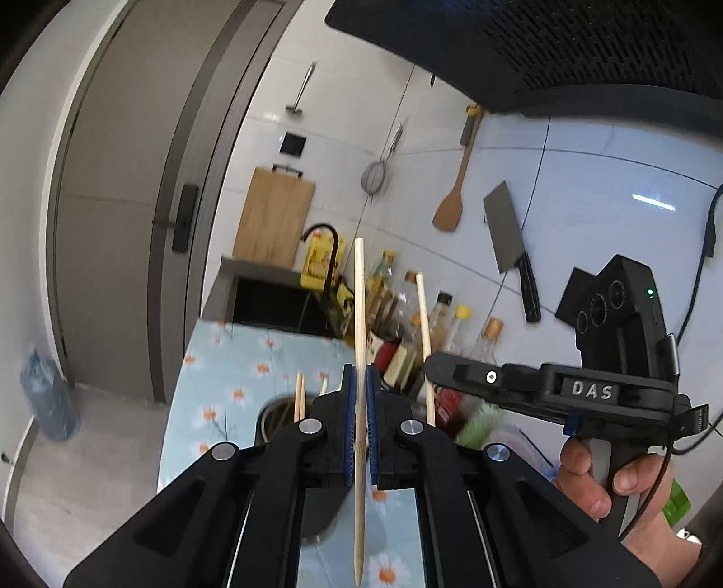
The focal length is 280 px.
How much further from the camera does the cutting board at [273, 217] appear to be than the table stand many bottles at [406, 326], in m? 0.450 m.
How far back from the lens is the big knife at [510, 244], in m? Maybe 0.481 m.
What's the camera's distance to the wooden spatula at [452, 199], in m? 0.655 m.
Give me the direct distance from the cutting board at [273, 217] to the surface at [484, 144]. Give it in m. I'd say 0.805 m.
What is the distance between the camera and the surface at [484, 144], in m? Maybe 0.572 m.
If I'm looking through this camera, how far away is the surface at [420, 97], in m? About 0.867 m from the camera.
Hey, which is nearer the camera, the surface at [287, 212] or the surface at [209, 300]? The closer one is the surface at [209, 300].
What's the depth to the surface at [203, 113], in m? 0.774 m.
